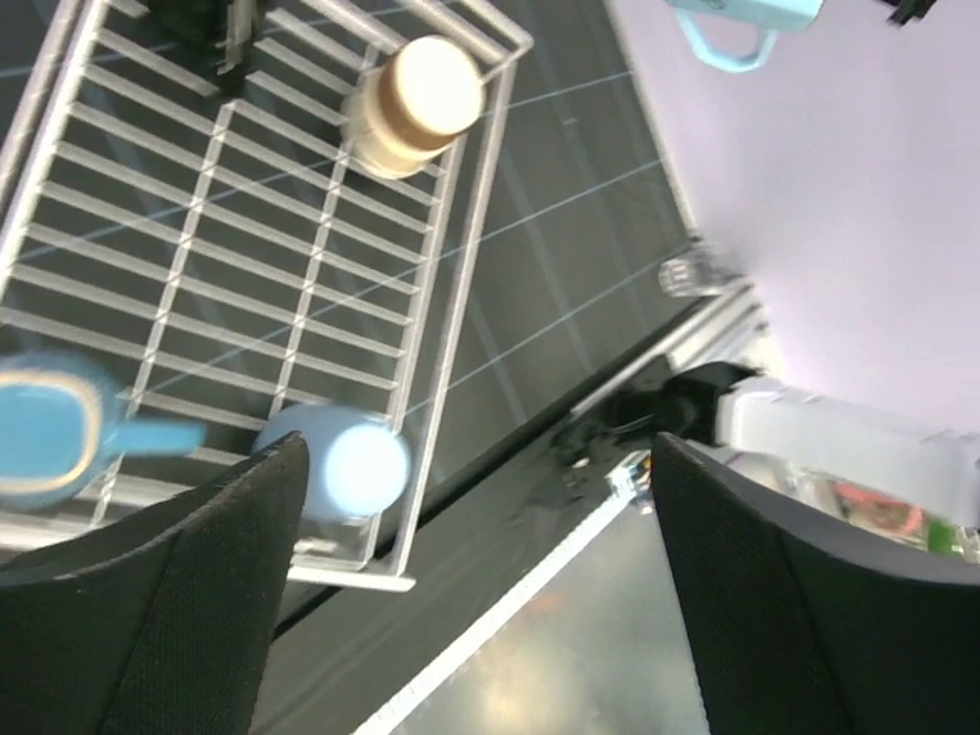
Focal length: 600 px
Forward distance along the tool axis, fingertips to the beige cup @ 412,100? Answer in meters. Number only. 0.309
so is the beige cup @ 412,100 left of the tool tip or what yes
